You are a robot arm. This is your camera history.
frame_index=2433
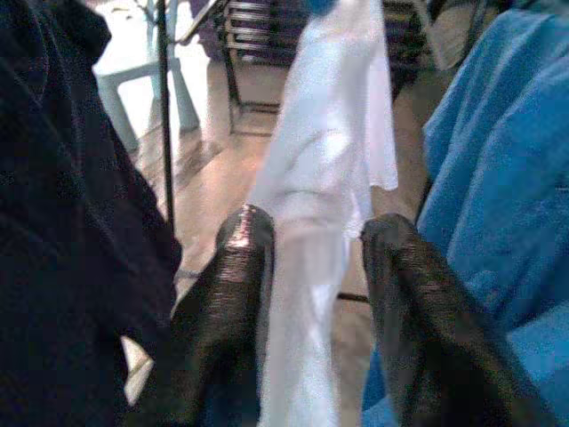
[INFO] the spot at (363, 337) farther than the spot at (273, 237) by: 0.782m
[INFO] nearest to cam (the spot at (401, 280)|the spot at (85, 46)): the spot at (401, 280)
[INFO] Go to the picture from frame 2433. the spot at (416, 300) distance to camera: 0.064m
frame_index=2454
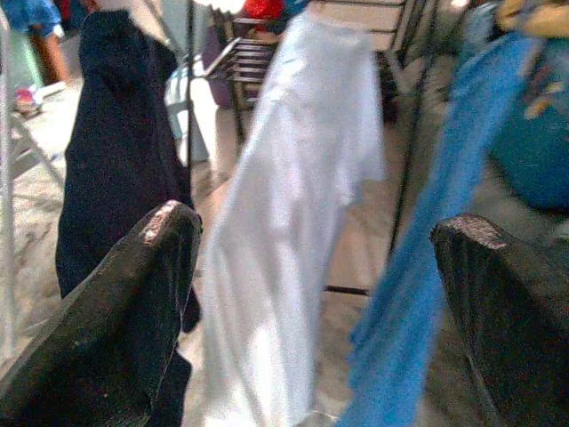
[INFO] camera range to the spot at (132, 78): 0.327m
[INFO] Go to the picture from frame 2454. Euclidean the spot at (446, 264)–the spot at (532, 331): 0.032m
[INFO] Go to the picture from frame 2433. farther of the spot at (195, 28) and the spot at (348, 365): the spot at (348, 365)
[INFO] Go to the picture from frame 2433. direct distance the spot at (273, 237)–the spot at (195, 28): 0.760m
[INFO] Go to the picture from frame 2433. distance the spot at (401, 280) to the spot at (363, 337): 0.870m
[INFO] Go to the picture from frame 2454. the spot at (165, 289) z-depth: 0.075m
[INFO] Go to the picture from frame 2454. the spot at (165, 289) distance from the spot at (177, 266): 0.008m
